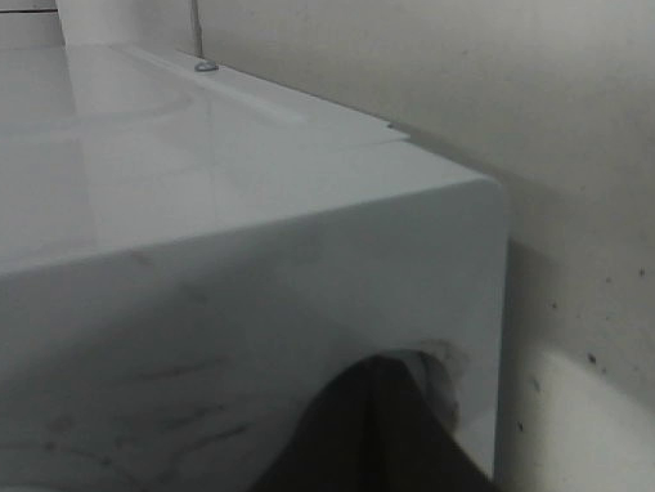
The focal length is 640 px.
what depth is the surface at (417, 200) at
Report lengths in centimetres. 10.5 cm
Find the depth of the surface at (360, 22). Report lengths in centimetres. 18.6 cm
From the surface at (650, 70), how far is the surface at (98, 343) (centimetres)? 9.5 cm
